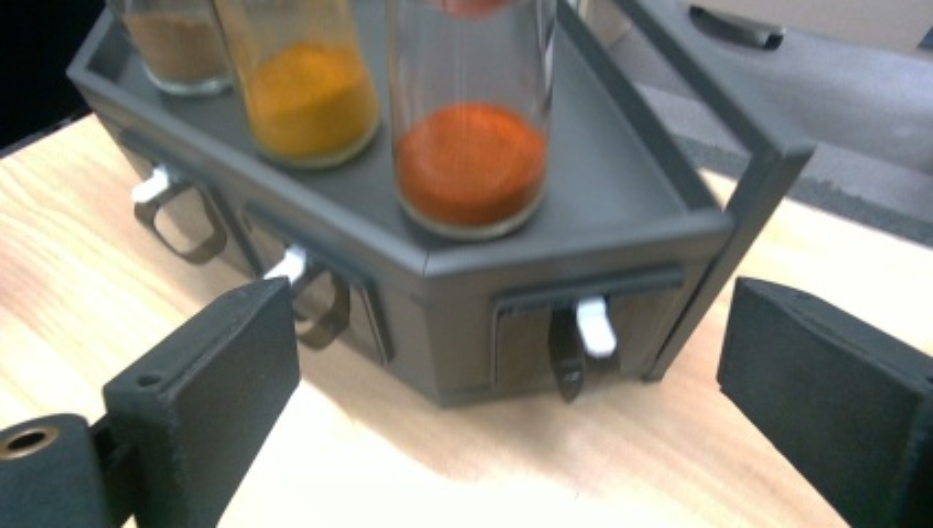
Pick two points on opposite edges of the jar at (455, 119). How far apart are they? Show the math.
Real span ≈ 5.6 cm
Edges: (392, 119), (549, 119)
Apparent span = 549 − 392 = 157 px
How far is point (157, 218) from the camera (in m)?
0.36
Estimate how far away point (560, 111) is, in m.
0.24
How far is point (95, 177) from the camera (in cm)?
39.2
